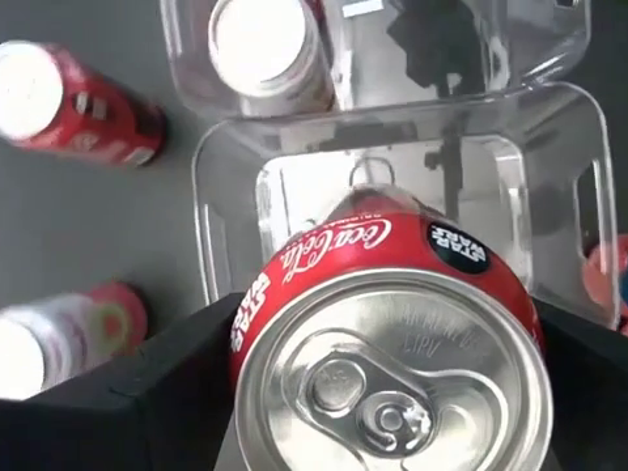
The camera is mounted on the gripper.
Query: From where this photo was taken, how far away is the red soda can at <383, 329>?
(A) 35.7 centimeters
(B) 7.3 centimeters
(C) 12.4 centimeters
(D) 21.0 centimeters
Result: (B) 7.3 centimeters
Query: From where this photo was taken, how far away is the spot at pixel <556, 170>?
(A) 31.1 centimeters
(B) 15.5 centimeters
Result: (A) 31.1 centimeters
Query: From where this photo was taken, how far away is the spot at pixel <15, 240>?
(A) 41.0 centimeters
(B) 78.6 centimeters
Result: (A) 41.0 centimeters
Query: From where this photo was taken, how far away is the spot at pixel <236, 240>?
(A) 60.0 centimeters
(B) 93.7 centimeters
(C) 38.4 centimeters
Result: (C) 38.4 centimeters
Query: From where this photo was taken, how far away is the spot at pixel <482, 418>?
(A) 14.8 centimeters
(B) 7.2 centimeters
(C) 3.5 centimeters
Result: (B) 7.2 centimeters
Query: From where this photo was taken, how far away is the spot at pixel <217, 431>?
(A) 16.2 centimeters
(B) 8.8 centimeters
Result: (B) 8.8 centimeters
